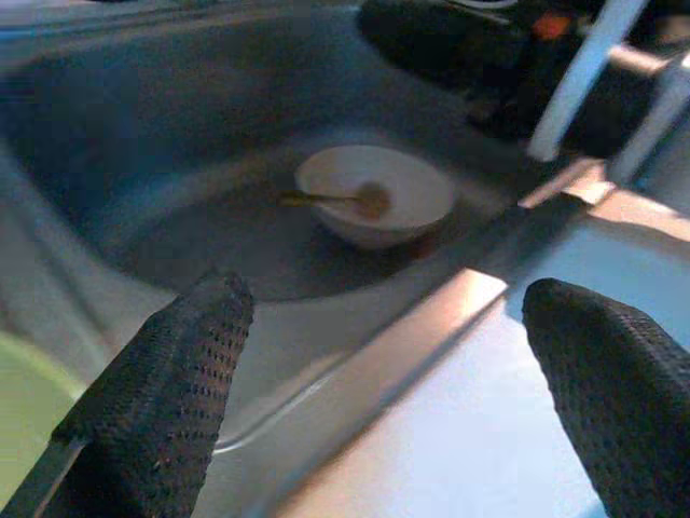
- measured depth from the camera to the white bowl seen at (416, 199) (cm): 44.4
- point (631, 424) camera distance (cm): 6.5
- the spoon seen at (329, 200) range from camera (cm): 43.4
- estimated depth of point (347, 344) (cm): 16.1
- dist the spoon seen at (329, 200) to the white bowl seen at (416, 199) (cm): 8.9
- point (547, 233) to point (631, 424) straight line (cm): 16.0
